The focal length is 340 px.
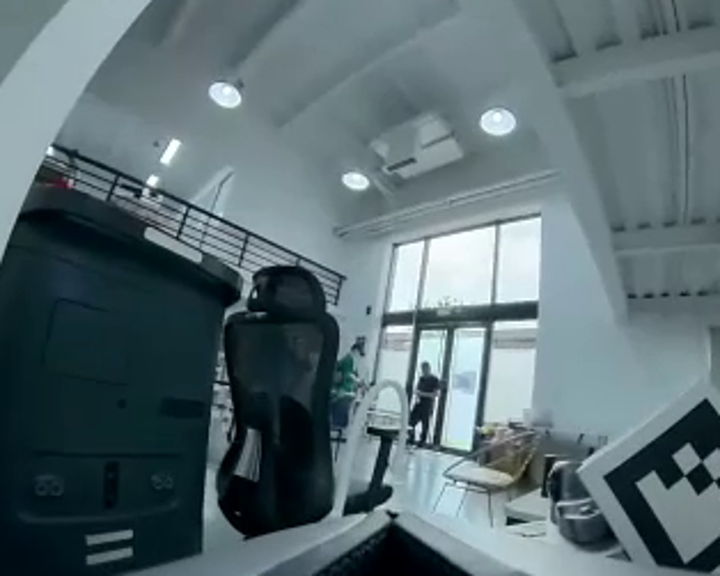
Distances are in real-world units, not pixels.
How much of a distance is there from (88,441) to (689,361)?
530.2cm

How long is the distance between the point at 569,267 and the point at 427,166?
2981 millimetres

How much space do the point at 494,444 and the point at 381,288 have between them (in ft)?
12.530

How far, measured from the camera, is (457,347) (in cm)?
561.4

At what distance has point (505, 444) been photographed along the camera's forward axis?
3919 millimetres

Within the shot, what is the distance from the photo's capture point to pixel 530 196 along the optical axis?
210.51 inches

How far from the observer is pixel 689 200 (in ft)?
6.733

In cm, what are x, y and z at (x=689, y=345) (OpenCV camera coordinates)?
(410.8, 57.2, 321.2)

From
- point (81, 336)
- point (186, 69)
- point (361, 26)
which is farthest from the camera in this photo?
point (186, 69)

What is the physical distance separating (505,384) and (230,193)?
561.0 centimetres

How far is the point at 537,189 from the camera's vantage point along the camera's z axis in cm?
521.0

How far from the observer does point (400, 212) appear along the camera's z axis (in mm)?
6506

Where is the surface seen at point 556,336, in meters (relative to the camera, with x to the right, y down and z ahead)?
(2.767, 0.623, 4.400)

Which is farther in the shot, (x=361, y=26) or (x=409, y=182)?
(x=409, y=182)

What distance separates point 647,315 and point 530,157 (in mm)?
2967

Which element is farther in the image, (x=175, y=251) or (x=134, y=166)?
(x=134, y=166)

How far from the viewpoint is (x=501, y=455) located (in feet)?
12.753

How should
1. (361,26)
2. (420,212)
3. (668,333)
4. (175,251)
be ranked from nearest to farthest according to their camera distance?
(175,251) < (668,333) < (361,26) < (420,212)

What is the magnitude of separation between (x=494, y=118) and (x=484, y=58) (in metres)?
0.851

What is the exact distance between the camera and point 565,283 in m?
4.541

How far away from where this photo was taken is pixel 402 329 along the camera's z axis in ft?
21.204

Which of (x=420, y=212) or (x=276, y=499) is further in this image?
(x=420, y=212)

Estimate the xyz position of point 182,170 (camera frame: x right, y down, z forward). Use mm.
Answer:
(-2942, -1993, 5481)
